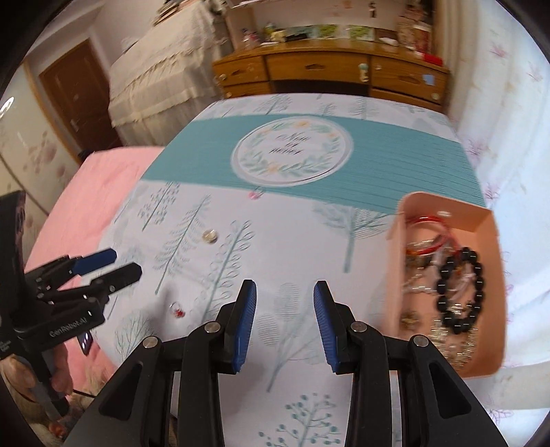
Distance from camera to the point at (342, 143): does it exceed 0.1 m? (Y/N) Y
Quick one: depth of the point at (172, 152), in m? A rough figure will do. Its depth is about 0.42 m.
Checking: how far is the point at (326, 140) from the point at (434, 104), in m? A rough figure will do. 0.77 m or so.
